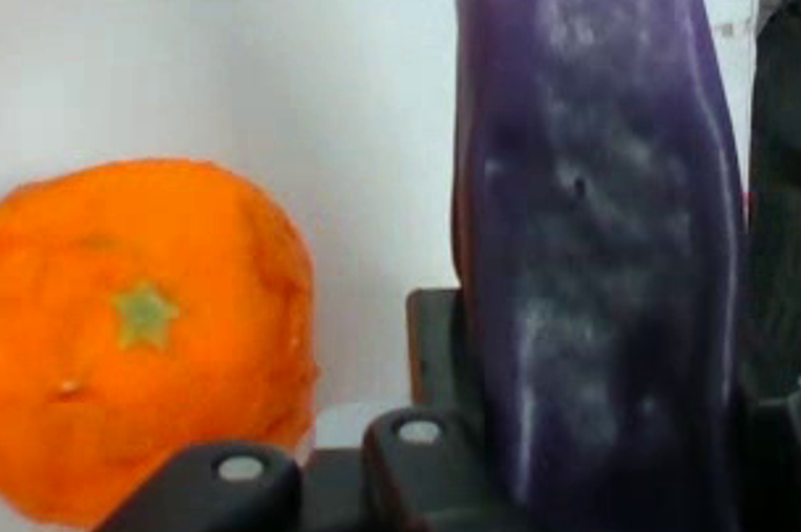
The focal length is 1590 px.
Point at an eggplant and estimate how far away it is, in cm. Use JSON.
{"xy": [591, 138], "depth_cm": 16.6}
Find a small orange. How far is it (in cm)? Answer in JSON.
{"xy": [135, 335], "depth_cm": 22.5}
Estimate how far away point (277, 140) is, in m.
0.28
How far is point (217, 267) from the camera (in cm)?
22.9
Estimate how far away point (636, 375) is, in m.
0.16
